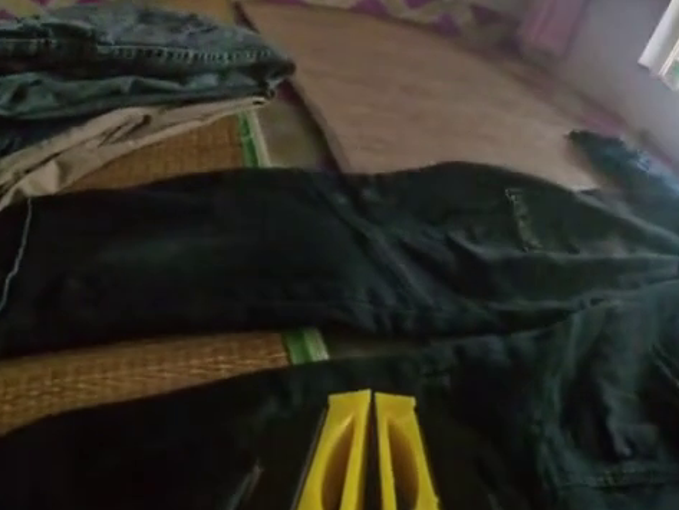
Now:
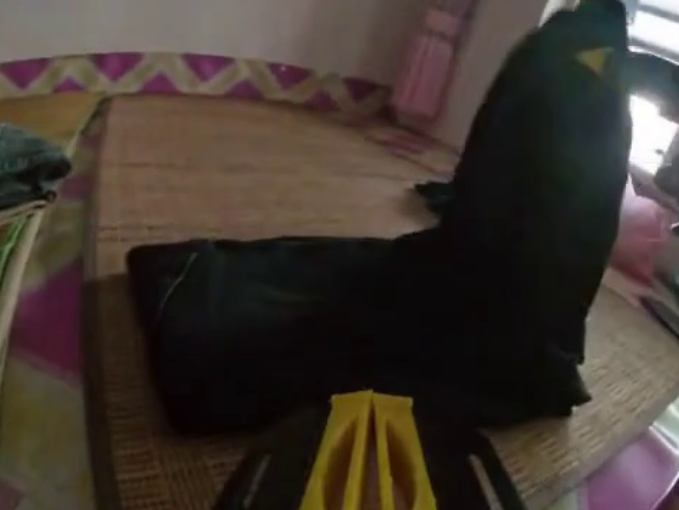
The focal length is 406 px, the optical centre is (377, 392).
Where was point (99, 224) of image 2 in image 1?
[334, 130]
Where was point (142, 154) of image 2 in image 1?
[319, 63]
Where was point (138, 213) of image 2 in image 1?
[361, 124]
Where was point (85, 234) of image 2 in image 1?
[320, 137]
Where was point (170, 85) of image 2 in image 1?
out of view
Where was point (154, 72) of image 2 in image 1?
out of view
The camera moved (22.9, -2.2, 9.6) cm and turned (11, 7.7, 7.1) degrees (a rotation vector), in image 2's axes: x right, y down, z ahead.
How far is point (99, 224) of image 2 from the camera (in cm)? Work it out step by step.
Same point in image 1: (334, 130)
Lens distortion: too large to triangulate
Depth by eye ≈ 50.2 cm
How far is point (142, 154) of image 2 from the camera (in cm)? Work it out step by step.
Same point in image 1: (319, 63)
Lens distortion: too large to triangulate
Depth by eye ≈ 78.4 cm
